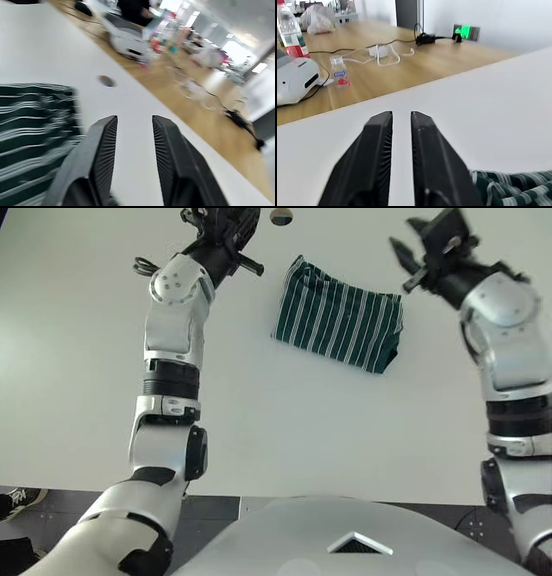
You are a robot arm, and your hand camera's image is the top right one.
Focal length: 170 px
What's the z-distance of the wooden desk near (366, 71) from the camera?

~54.8 cm

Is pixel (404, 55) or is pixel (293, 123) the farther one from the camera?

pixel (404, 55)

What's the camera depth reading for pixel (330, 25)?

~112.9 cm

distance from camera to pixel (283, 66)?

~34.4 cm

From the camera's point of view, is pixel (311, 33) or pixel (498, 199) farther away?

pixel (311, 33)

